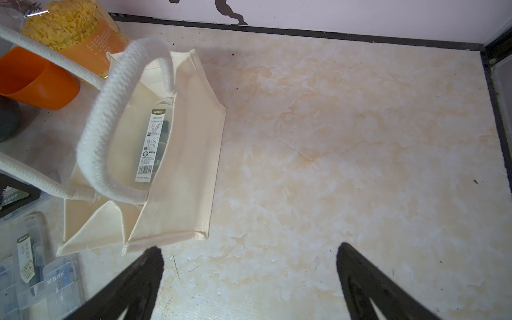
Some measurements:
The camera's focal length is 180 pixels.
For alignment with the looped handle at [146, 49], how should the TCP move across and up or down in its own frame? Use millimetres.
left by 62 mm; up by 93 mm
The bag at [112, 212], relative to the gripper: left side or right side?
left
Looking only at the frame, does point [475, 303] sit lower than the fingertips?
yes
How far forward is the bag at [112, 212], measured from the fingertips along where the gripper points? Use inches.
3.7 in
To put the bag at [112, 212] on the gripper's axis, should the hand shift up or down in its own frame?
down
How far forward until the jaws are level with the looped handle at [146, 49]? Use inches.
2.3 in
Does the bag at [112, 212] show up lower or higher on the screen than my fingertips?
higher
